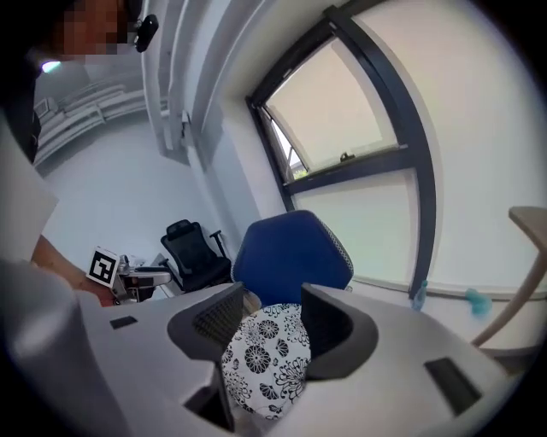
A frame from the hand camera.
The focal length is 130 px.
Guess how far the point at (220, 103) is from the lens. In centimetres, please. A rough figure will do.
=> Around 73 cm.
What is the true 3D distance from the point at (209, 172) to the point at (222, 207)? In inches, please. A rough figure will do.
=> 17 in or so.
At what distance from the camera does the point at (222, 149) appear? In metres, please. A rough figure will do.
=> 0.96 m from the camera.
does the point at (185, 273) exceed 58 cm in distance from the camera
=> yes
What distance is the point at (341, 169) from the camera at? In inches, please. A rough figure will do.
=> 25 in from the camera.
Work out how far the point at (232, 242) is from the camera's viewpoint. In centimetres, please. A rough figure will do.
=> Depth: 137 cm.
